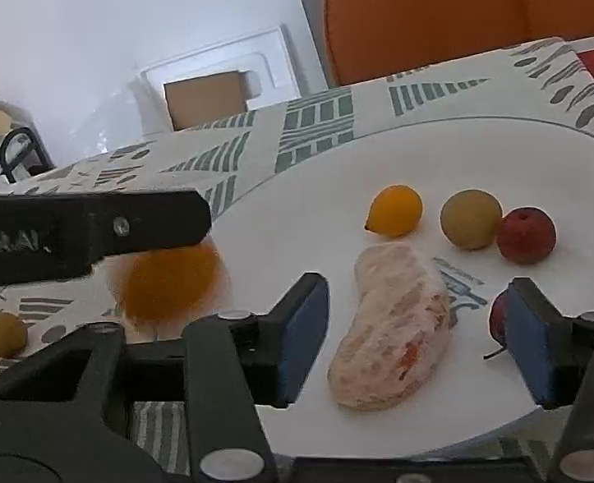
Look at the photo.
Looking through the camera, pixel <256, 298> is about 281 mm away.
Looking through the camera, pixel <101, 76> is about 1807 mm away.
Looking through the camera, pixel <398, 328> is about 214 mm away.
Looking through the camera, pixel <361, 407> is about 208 mm away.
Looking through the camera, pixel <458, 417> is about 195 mm away.
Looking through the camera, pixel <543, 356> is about 94 mm away.
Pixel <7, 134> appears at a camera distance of 1799 mm.
